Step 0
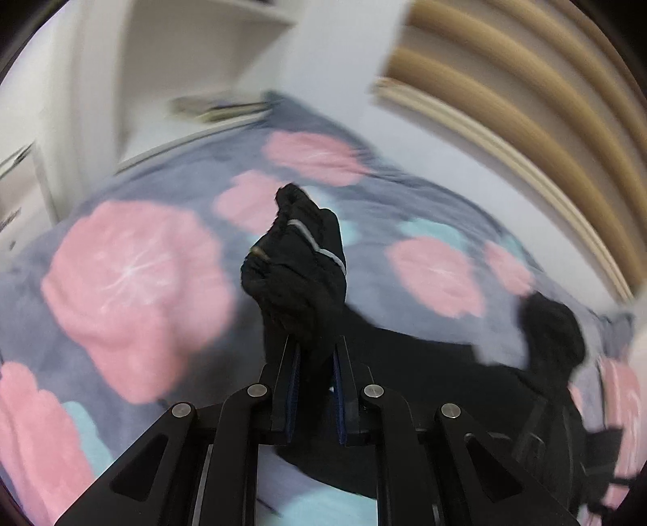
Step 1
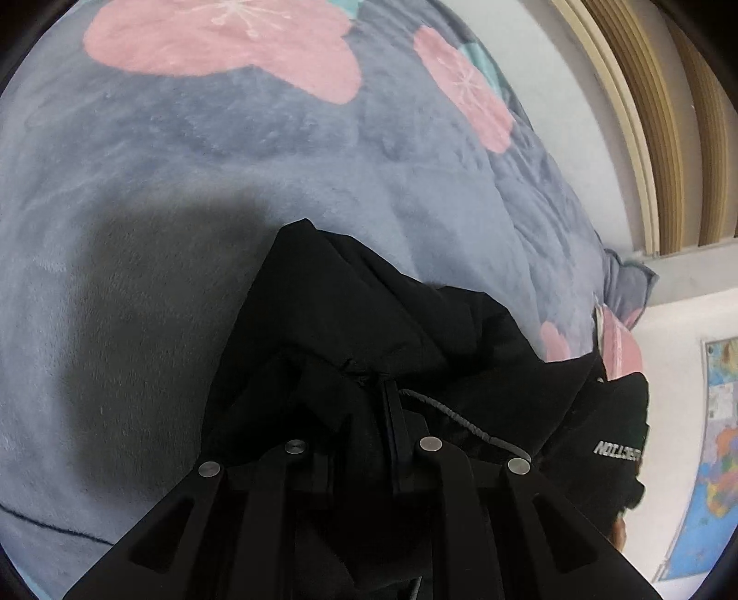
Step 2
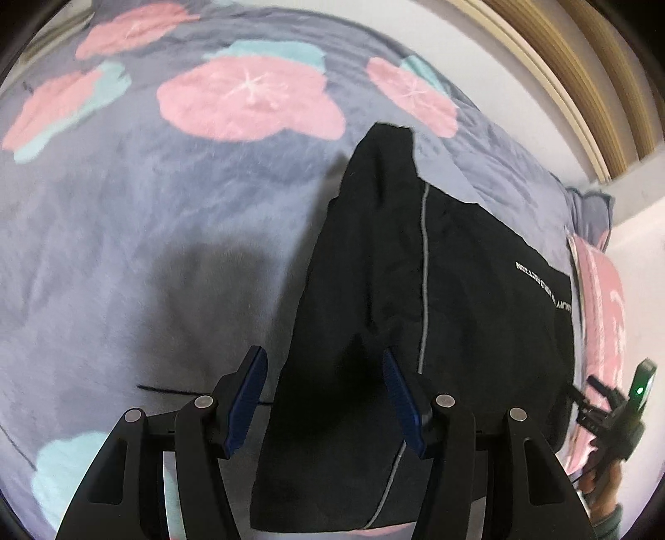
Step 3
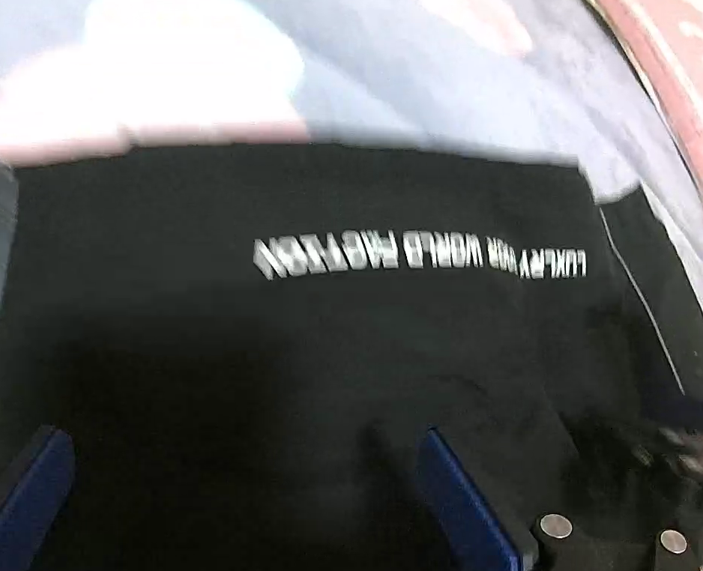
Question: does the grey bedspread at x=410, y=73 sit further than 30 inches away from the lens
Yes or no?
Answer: no

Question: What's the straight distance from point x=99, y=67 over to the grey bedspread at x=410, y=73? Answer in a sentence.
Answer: It's about 10.0 inches.

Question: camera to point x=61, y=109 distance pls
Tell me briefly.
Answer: Estimated at 9.5 inches.

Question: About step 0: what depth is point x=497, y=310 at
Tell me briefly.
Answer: 18.5 inches from the camera.

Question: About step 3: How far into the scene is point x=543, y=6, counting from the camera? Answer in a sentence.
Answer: I'd say 23.6 inches.

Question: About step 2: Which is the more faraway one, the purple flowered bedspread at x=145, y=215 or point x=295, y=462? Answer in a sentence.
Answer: My answer is the purple flowered bedspread at x=145, y=215.

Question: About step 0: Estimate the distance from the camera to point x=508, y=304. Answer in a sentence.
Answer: I'd estimate 19.7 inches.

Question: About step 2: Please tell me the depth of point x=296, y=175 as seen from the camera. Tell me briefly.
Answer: Looks like 9.0 inches.

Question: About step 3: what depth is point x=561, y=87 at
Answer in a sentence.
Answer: That's 19.7 inches.

